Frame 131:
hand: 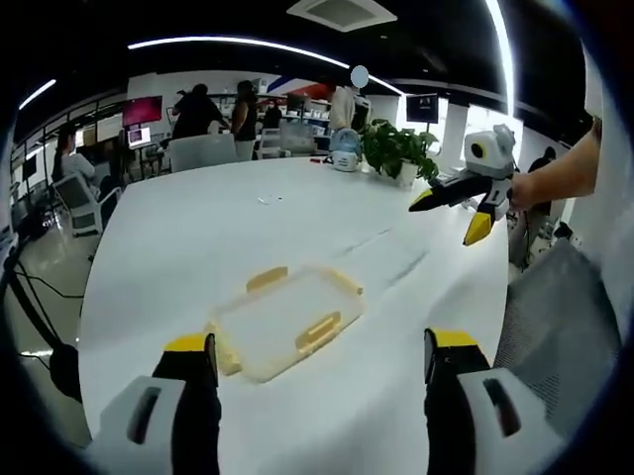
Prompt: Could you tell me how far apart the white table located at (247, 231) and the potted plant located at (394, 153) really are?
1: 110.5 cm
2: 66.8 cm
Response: 2

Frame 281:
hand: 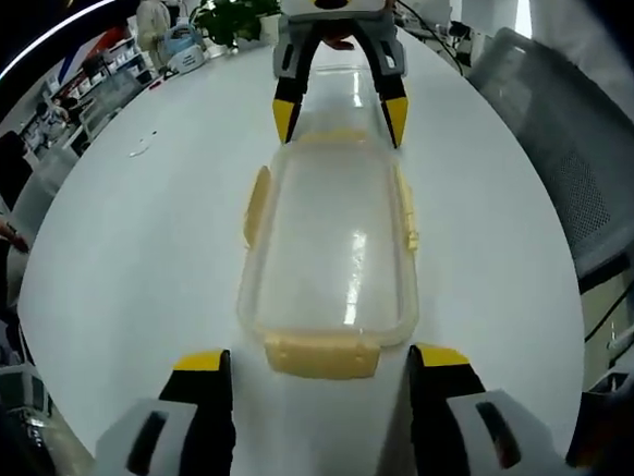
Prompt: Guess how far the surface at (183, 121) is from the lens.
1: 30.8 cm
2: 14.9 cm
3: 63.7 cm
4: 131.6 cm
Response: 1

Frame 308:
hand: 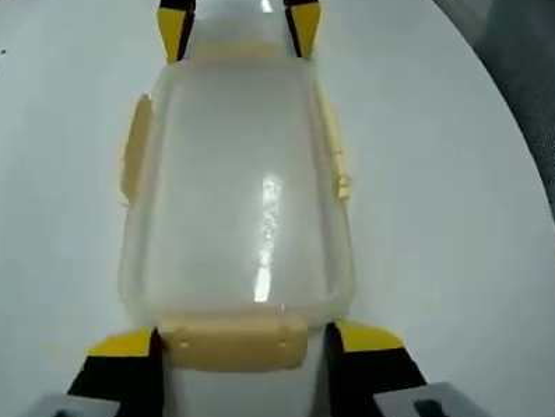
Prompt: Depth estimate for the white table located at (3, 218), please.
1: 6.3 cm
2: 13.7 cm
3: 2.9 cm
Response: 2

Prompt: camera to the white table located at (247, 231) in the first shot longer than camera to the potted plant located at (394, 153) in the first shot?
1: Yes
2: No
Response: 2

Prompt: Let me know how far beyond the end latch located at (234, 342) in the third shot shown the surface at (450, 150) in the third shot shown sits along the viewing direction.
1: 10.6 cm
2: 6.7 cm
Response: 2

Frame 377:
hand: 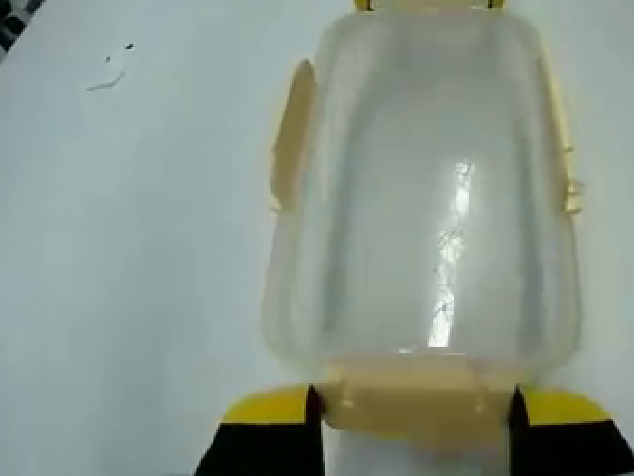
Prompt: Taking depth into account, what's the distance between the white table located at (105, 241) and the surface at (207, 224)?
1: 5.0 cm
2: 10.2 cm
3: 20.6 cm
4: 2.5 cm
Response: 2

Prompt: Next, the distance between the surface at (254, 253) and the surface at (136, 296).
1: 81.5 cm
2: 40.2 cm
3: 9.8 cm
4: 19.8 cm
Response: 3

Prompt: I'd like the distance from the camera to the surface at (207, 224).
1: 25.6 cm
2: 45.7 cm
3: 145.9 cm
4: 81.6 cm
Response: 1

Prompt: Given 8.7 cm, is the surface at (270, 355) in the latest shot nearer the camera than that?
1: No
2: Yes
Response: 1

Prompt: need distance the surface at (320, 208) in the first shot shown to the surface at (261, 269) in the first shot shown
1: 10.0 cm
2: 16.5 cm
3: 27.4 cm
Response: 3

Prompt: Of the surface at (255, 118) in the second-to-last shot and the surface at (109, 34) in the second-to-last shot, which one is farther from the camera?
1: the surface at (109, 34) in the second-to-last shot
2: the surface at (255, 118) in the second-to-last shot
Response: 1

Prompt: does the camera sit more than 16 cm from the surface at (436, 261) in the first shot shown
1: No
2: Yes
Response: 2

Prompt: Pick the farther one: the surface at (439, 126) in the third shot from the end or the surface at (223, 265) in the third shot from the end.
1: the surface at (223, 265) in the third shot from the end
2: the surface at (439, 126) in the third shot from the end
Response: 2

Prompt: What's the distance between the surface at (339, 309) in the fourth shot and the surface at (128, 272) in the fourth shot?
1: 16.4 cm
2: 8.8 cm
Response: 1

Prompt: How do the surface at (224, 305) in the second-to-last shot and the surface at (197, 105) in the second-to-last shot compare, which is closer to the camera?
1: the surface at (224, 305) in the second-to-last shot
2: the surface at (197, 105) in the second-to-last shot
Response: 1

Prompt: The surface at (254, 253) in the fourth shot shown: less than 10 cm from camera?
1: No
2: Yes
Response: 1

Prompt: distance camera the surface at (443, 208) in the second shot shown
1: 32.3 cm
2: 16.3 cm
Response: 2

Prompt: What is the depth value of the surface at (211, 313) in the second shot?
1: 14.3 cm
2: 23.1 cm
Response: 1

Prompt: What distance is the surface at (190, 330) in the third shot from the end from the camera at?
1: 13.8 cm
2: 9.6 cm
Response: 1

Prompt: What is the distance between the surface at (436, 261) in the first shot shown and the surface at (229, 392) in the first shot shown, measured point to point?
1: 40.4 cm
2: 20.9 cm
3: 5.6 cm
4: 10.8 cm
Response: 1

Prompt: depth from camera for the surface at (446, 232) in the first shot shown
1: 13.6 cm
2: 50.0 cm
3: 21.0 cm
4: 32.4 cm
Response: 2

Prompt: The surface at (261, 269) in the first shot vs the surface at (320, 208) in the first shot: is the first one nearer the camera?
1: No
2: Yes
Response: 2

